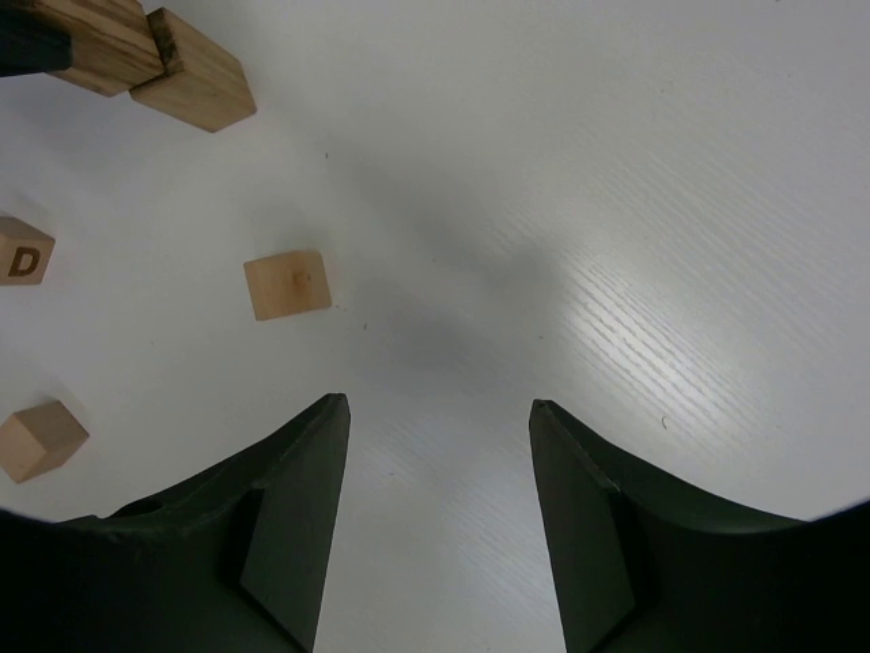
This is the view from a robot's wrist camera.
Which side of the frame should the arm head for if it wants to touch the lettered wooden cube located at (25, 248): left or right?
left
Would a gripper entering from the right border of the photo reach the long streaked wood block located at (116, 57) sooner than one entering from the left border?
no
